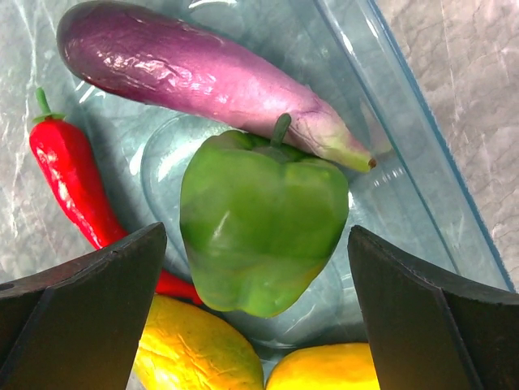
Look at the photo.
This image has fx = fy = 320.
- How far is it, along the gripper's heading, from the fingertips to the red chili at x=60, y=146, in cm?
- 6.7 centimetres.
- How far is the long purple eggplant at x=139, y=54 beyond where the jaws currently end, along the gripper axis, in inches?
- 2.3 inches.
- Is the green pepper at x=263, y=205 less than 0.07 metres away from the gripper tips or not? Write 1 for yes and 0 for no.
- 1
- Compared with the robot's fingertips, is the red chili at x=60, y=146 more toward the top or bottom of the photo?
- Top.
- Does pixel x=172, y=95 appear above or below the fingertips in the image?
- Above.
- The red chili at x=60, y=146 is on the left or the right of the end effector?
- Left.
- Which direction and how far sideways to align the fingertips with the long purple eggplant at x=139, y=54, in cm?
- Left by 5.2 centimetres.
